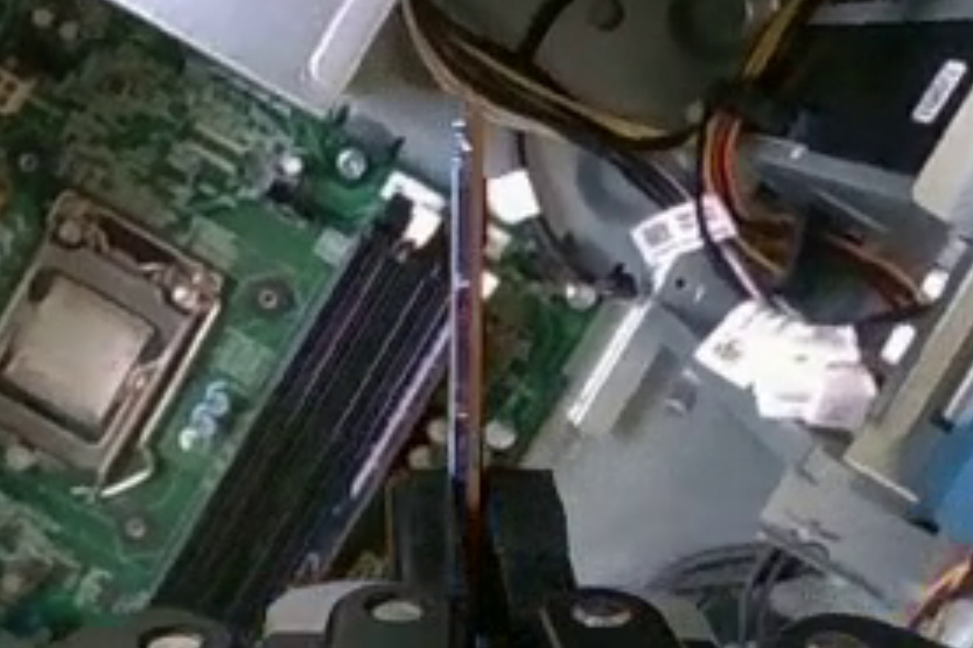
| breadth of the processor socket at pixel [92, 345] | 5 centimetres |
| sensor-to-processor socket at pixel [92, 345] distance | 38 centimetres |
